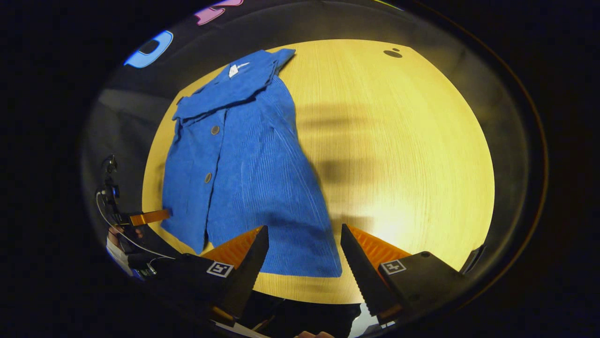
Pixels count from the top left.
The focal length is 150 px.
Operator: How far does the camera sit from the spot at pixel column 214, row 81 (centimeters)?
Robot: 36.7 cm
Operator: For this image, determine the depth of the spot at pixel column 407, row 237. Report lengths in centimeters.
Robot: 14.1 cm
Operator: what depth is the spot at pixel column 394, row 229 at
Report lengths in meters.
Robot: 0.150 m
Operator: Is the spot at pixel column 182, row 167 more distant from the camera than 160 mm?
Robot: yes
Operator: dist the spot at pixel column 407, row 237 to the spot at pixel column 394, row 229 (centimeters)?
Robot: 2.7 cm
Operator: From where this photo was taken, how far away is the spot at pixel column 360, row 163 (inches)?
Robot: 7.2 in
